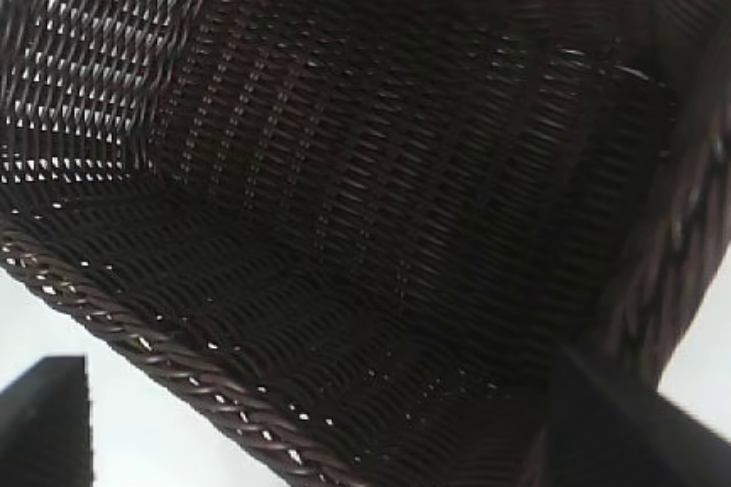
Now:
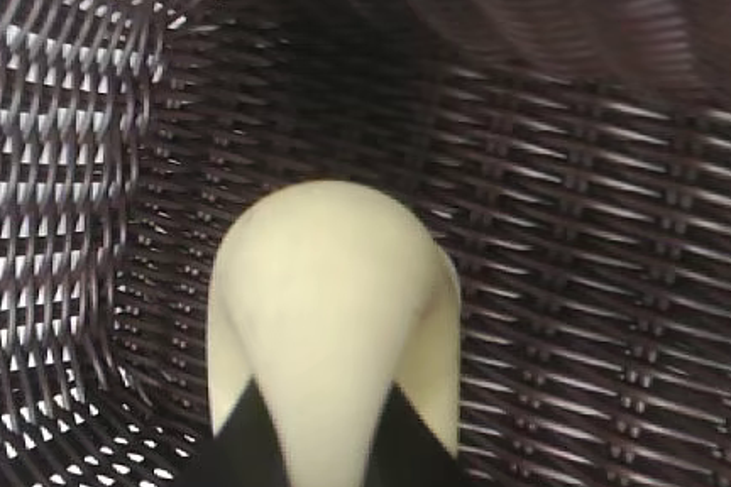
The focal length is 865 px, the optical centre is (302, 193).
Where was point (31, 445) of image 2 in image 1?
[89, 179]
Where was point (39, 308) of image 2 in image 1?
[110, 105]
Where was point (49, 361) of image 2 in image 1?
[109, 140]
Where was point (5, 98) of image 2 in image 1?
out of view
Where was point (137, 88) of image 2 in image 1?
out of view
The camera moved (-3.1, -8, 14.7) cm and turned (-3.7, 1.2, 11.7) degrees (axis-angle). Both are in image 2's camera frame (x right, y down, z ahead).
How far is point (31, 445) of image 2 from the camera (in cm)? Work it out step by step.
Match in image 1: (89, 179)
Lens distortion: small
With the camera's turn undone = (89, 179) rotated by (3.7, -1.2, -11.7) degrees = (65, 169)
Disparity in y = 169 - 445 = -276 px
Pixels from centre = 169 - 193 = -24 px
Depth = (focal length * move down - pixels from centre * move ahead) / disparity = (865 * (-8) - (-24) * 14.7) / (-276) = (-6920 - (-352.8)) / (-276) = -6567.2 / (-276) = 23.8 cm
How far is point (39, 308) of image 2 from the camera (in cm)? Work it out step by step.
Match in image 1: (110, 105)
Lens distortion: small
With the camera's turn undone = (110, 105) rotated by (3.7, -1.2, -11.7) degrees = (70, 91)
Disparity in y = 91 - 308 = -217 px
Pixels from centre = 91 - 193 = -102 px
Depth = (focal length * move down - pixels from centre * move ahead) / disparity = (865 * (-8) - (-102) * 14.7) / (-217) = (-6920 - (-1499.4)) / (-217) = -5420.6 / (-217) = 25.0 cm
